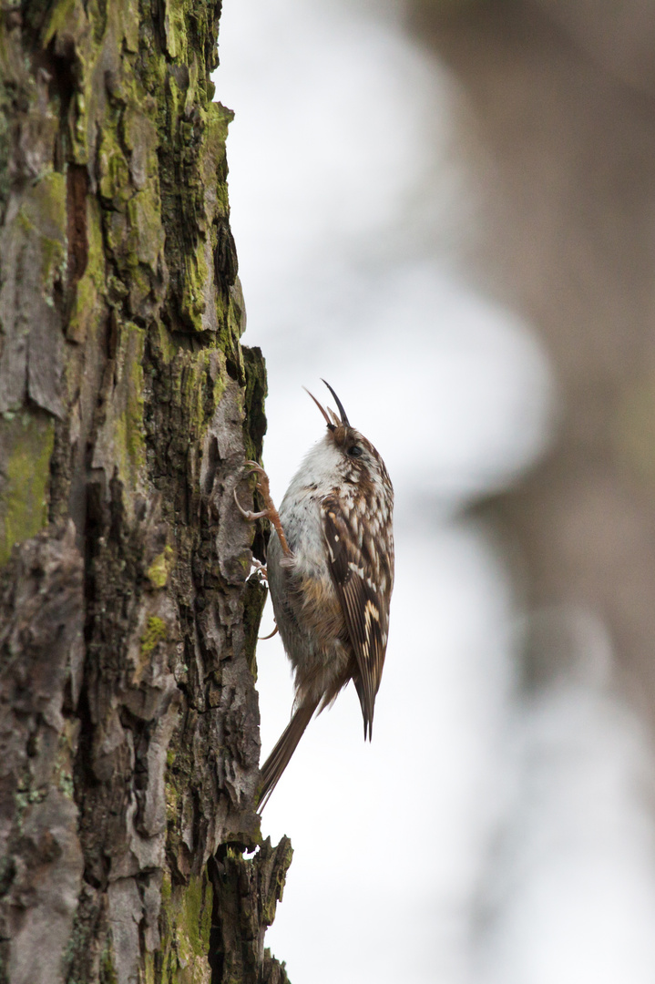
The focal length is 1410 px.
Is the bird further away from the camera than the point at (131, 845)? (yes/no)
yes
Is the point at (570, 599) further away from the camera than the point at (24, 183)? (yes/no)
yes
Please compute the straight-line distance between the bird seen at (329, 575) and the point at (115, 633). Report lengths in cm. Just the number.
14.5
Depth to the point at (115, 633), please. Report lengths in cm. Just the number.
24.5
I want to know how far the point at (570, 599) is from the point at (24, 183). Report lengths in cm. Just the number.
28.8
